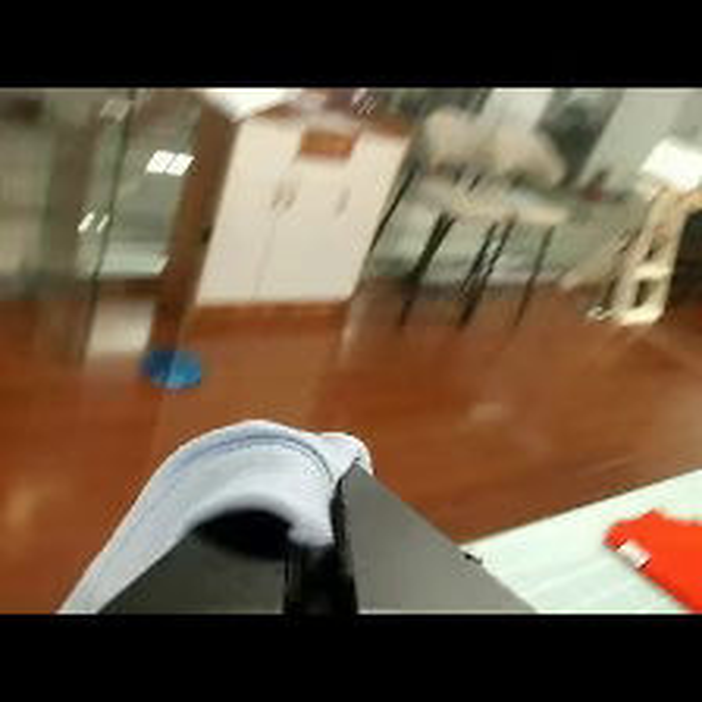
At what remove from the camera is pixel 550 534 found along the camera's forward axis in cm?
131.6

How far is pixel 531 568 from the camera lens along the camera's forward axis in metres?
1.216

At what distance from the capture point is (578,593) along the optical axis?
47.01 inches
